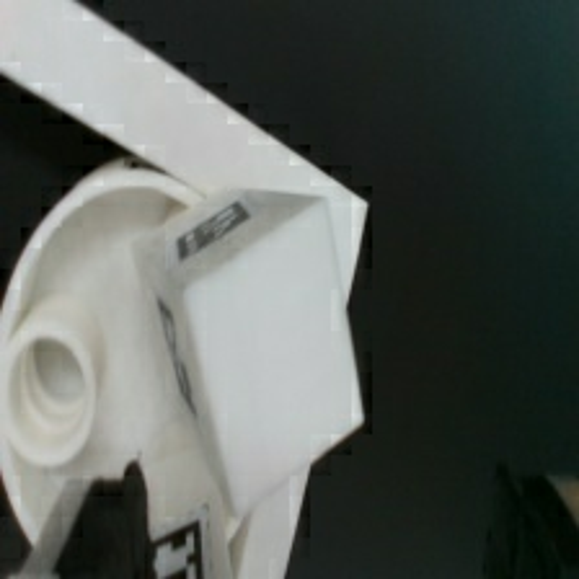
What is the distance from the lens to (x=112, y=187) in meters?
0.146

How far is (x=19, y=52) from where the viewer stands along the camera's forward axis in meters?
0.131

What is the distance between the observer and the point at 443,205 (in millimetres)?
213

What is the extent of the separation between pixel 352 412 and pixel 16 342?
11.8cm

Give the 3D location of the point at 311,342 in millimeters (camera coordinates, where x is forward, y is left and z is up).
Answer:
(104, -5, -8)

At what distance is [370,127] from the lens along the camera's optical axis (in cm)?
19.7

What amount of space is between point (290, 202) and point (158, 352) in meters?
0.095

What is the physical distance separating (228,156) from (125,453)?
9.0 cm

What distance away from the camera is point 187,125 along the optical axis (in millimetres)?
148

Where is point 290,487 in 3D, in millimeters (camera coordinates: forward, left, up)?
(179, 1, -50)

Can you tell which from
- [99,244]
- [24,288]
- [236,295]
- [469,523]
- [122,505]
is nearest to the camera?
[122,505]

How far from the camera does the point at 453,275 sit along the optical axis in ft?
0.721

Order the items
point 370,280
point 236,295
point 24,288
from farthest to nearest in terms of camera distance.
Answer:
point 370,280 → point 24,288 → point 236,295

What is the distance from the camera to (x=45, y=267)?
0.492ft

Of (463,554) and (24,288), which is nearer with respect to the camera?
(24,288)

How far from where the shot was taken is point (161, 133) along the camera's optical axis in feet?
0.478

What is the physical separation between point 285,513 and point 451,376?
10.7 centimetres

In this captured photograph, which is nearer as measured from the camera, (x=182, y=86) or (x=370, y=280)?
(x=182, y=86)

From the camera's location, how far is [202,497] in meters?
0.156

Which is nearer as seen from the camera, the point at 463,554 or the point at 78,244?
the point at 78,244

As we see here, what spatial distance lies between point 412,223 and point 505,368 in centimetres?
8.1

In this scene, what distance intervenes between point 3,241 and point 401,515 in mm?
209

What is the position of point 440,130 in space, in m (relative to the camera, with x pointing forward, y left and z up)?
(0.206, -0.074, 0.044)
